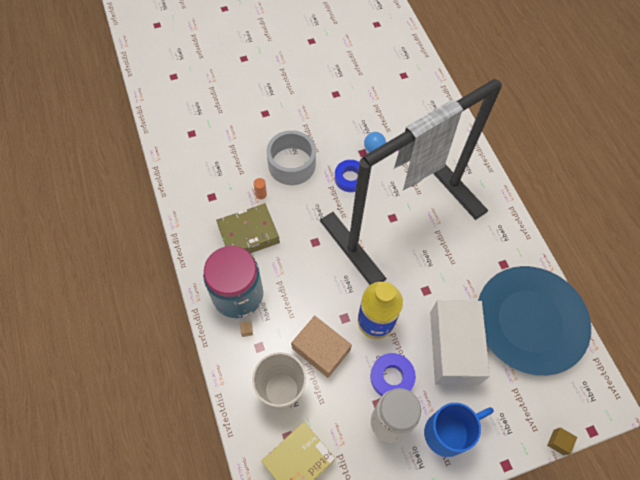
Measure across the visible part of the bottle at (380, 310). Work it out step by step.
Physical span ≈ 6.0 cm
Edges: (361, 304), (398, 316)
Apparent span = √((398 - 361)² + (316 - 304)²) = 39 px
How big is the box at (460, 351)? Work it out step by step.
Physical span ≈ 12.9 cm
Edges: (457, 301), (462, 384)
Apparent span = √((462 - 457)² + (384 - 301)²) = 83 px
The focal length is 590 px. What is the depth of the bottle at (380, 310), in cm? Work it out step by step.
Depth = focal length × physical span / apparent span = 590 × 6.0 / 39 = 90.8 cm
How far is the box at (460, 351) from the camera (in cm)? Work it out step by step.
Depth = focal length × physical span / apparent span = 590 × 12.9 / 83 = 91.7 cm
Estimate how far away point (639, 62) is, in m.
2.379
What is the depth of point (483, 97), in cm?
84.1
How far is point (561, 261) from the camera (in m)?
1.995
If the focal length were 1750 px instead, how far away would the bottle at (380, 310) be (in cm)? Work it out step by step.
Depth = focal length × physical span / apparent span = 1750 × 6.0 / 39 = 269.2 cm
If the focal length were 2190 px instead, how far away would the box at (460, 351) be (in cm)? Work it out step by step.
Depth = focal length × physical span / apparent span = 2190 × 12.9 / 83 = 340.4 cm
